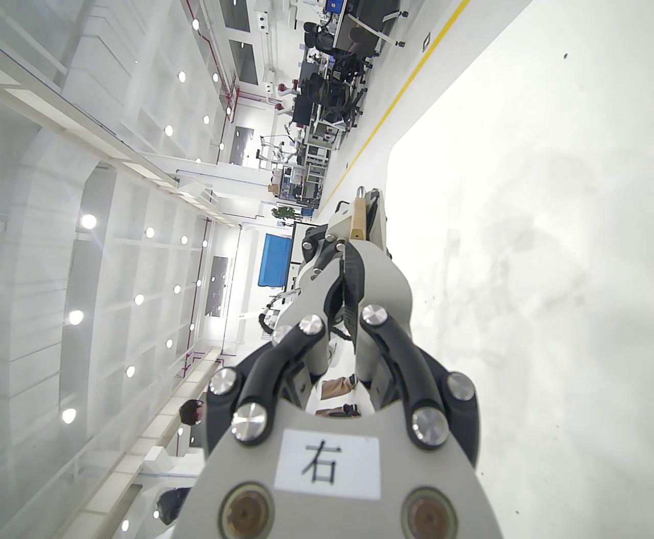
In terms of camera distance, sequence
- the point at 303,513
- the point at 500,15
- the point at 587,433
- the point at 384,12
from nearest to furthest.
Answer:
the point at 303,513
the point at 587,433
the point at 500,15
the point at 384,12

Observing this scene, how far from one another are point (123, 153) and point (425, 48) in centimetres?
386.4

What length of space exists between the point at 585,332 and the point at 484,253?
12.4cm

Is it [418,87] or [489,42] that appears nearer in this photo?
[489,42]

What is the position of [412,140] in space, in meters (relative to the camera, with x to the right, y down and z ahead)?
(0.160, -0.229, 0.486)

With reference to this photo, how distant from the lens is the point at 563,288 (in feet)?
0.630

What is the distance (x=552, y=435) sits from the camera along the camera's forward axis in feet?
0.596

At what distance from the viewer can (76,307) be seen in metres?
3.050

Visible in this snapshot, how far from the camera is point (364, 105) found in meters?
3.892

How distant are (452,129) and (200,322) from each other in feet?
22.965

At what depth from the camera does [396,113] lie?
253.4cm

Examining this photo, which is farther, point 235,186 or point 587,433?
point 235,186

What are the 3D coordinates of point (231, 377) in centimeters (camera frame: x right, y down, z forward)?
(-2.9, 3.6, 7.0)

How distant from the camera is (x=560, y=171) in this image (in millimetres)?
203

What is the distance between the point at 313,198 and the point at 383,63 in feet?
10.652

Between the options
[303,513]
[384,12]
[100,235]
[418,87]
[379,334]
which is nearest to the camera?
[303,513]

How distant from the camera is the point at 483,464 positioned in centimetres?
24.2

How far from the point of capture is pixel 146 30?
3.370 meters

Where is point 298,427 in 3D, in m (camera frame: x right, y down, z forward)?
(-0.009, 0.045, 0.062)

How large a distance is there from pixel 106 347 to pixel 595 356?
5.312 m

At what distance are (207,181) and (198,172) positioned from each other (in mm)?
221

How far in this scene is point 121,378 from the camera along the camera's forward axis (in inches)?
156.81

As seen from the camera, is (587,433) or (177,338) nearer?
(587,433)
